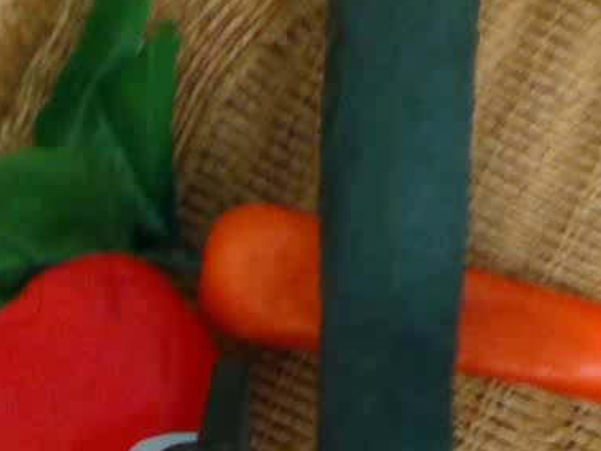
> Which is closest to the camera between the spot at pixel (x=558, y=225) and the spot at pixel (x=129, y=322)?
spot at pixel (x=129, y=322)
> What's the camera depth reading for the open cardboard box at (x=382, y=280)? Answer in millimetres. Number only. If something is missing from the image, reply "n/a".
n/a
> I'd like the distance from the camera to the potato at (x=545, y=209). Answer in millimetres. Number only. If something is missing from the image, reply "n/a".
n/a
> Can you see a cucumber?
yes
